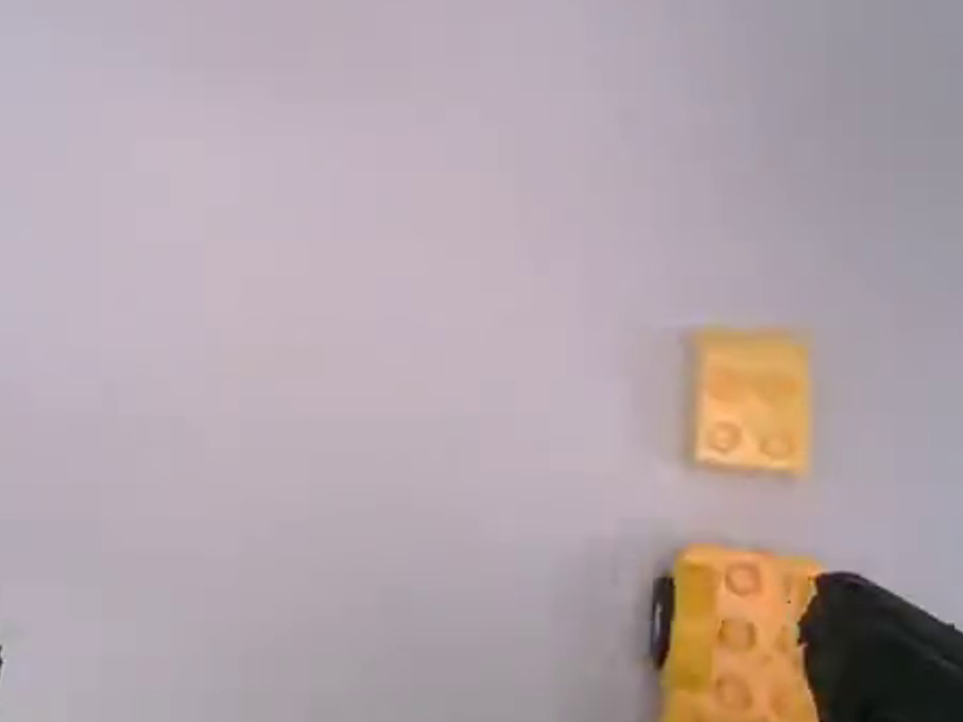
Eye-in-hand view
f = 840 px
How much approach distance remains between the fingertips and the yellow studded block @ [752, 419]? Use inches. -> 5.8 in
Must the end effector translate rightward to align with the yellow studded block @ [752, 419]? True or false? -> true
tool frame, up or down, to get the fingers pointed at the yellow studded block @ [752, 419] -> down
